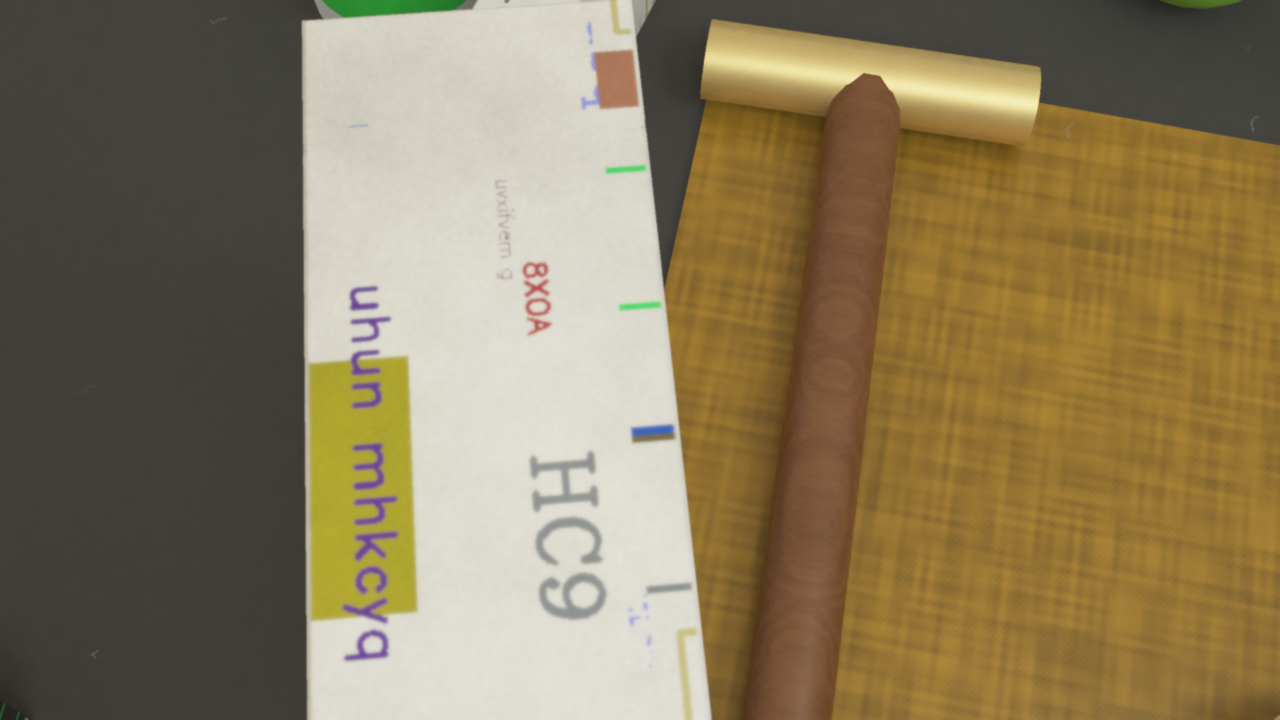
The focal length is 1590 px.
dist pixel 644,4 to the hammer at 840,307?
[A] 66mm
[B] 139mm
[B]
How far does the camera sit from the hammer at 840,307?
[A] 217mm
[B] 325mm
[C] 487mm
[C]
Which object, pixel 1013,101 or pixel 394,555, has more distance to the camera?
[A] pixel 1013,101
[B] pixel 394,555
[A]
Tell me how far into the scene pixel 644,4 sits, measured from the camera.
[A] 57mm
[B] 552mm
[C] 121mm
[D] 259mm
[B]
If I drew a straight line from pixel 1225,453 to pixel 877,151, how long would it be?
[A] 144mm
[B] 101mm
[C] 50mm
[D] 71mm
[A]
